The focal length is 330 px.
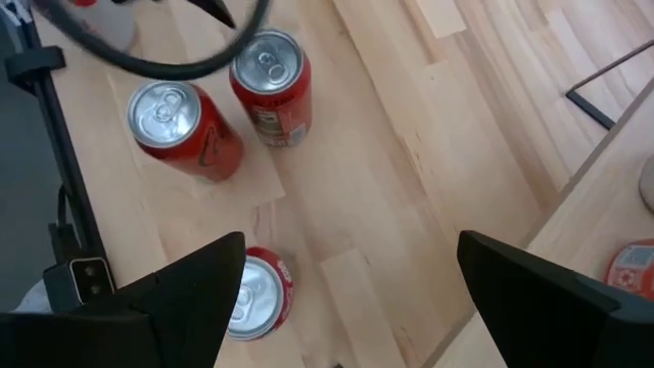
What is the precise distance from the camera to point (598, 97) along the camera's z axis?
38.2cm

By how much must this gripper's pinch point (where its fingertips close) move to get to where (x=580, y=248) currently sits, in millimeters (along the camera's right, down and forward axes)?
(151, 21, 96)

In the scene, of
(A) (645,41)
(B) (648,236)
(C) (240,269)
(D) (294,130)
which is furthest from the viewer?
(A) (645,41)

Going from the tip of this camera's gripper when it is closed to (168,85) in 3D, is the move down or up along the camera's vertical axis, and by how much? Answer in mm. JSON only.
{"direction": "up", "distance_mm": 93}

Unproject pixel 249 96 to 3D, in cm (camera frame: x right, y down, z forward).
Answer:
(-5.2, -6.4, 23.5)

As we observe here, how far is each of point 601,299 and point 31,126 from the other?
0.559 m

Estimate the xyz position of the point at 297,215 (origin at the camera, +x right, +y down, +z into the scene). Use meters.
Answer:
(-0.027, 0.030, 0.351)

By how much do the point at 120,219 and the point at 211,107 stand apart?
7.26 inches

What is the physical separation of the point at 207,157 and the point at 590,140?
41.2cm

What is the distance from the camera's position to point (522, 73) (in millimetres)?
385

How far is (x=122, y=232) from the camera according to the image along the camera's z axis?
1.130 feet

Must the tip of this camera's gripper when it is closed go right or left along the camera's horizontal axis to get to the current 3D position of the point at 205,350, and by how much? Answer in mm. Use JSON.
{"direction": "left", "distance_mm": 39}

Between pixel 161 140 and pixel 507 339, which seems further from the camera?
pixel 161 140

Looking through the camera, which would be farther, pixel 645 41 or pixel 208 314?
pixel 645 41

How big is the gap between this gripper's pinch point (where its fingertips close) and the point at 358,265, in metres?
0.245

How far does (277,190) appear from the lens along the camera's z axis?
0.355 meters

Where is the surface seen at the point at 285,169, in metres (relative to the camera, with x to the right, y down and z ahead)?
(-0.041, -0.019, 0.359)

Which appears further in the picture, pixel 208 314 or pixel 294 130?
pixel 294 130

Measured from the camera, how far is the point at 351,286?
13.39 inches

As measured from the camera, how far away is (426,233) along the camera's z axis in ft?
1.152

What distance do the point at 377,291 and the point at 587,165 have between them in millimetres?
210

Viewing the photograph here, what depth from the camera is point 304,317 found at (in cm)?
33.4

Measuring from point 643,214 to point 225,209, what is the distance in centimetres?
33.9

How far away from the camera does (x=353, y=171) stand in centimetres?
36.1

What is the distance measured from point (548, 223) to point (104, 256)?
0.391m

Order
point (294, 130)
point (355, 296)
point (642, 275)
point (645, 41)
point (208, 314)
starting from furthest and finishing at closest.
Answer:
point (645, 41) → point (355, 296) → point (294, 130) → point (642, 275) → point (208, 314)

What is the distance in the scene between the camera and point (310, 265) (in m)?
0.343
